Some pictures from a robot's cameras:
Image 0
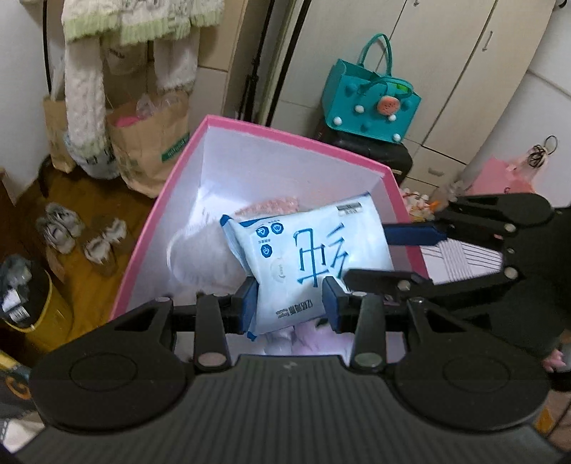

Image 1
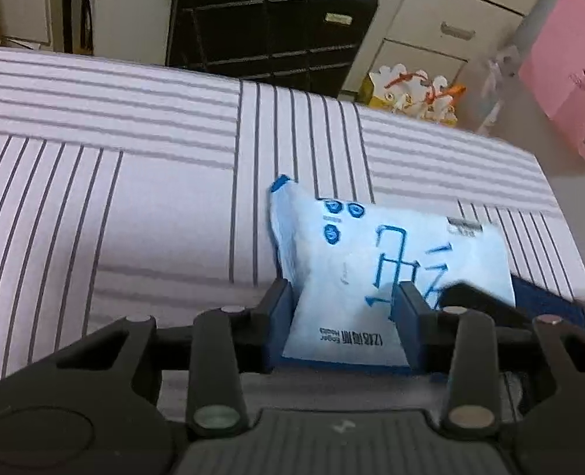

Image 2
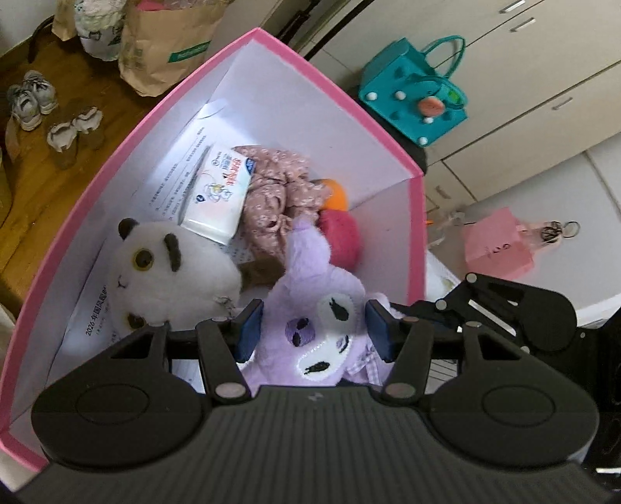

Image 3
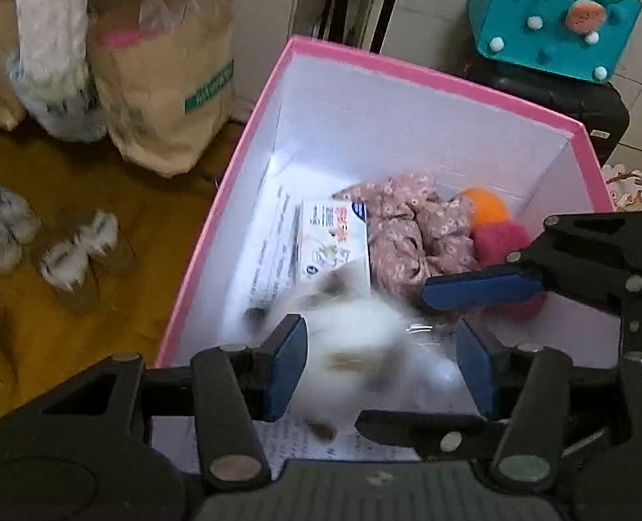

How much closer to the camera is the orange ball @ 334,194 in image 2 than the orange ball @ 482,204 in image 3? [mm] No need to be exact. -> 49 millimetres
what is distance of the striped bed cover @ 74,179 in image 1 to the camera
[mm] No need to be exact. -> 178 millimetres
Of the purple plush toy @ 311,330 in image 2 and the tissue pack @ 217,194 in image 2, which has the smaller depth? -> the purple plush toy
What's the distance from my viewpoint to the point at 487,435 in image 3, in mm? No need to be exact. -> 146 millimetres
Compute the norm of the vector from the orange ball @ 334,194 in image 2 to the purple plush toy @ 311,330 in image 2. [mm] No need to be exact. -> 167 millimetres
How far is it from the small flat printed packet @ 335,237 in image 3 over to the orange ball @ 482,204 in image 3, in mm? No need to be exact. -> 108 millimetres
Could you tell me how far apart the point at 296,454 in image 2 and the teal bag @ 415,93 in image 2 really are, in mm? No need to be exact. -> 849 millimetres
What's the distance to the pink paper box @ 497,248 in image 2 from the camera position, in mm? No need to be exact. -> 986 millimetres
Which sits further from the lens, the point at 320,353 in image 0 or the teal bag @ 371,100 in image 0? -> the teal bag @ 371,100 in image 0
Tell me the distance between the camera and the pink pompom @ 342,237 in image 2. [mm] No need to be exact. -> 257 millimetres
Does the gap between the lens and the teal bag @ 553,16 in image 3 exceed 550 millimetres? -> yes
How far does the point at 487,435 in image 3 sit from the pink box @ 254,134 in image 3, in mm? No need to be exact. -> 174 millimetres
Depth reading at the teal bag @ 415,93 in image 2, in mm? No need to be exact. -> 702 millimetres
